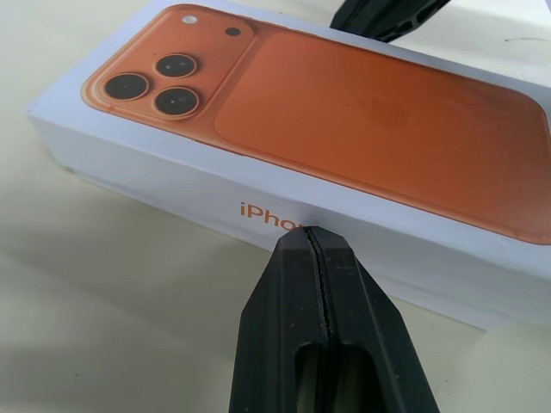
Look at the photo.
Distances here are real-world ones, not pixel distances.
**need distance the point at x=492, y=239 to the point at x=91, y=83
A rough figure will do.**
approximately 13 centimeters

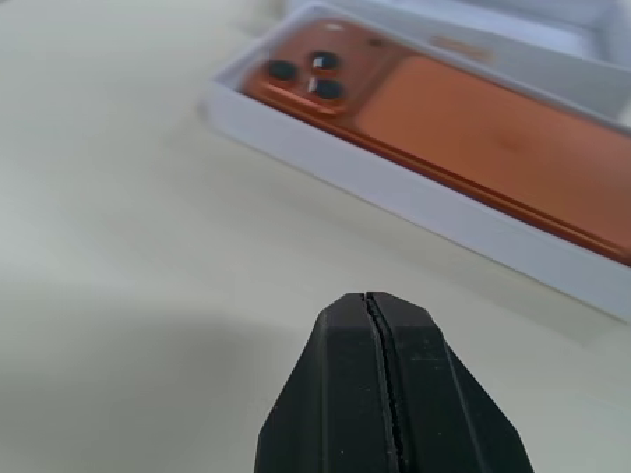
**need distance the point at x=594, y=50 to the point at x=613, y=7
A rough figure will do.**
approximately 4 centimeters

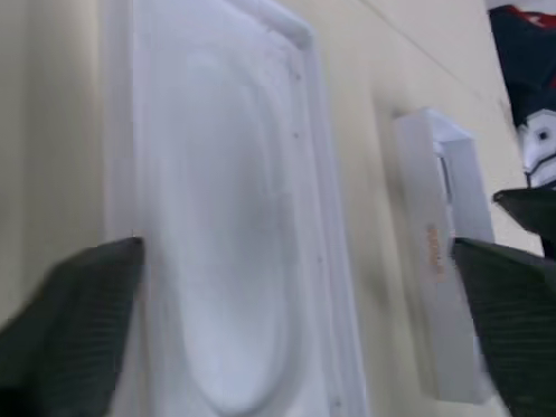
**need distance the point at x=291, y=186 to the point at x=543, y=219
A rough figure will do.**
approximately 11 centimeters

